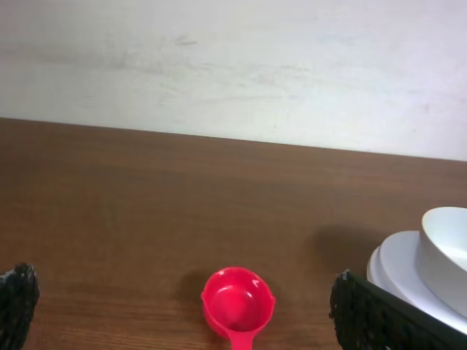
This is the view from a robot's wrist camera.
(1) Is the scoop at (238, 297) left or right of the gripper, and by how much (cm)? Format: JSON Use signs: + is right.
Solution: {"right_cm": 4.5}
